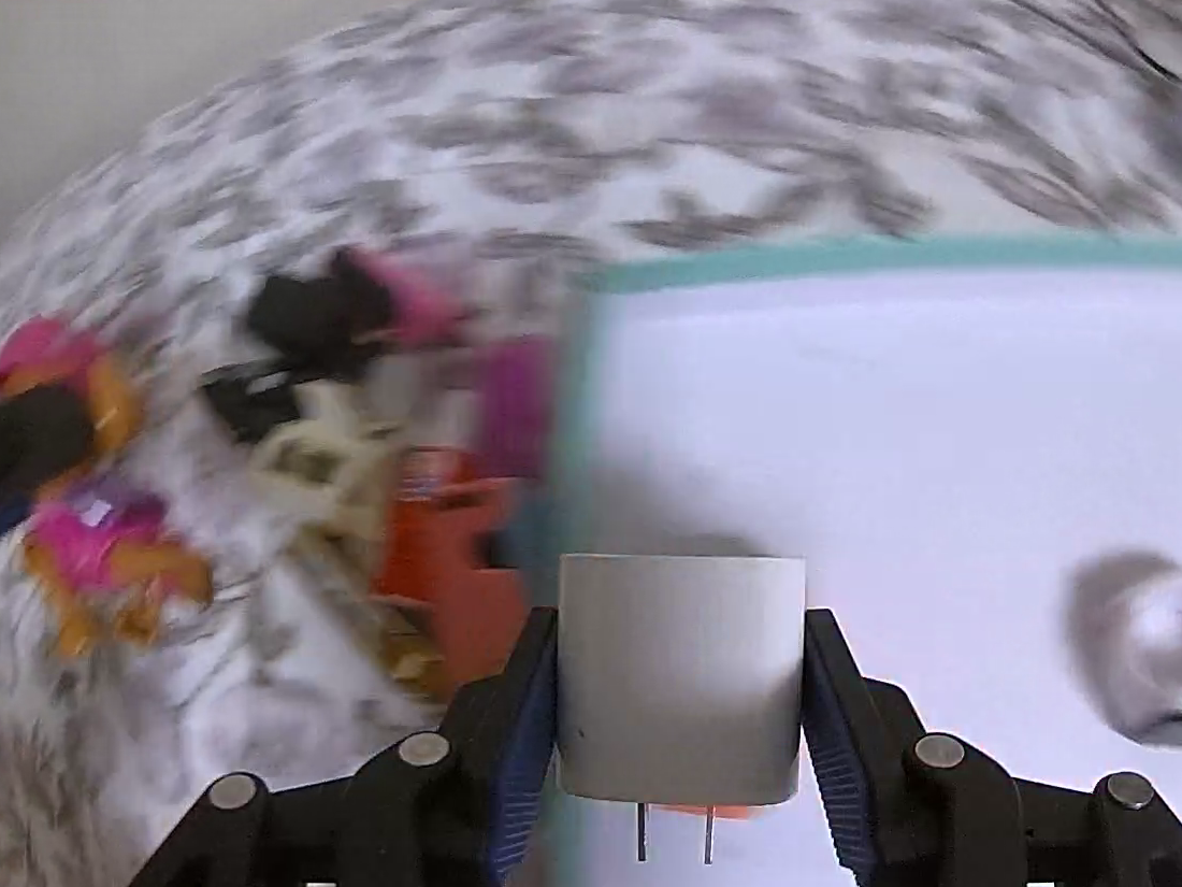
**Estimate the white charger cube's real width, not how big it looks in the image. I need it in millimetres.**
40

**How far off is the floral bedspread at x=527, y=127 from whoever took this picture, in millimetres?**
284

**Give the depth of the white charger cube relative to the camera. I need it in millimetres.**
100

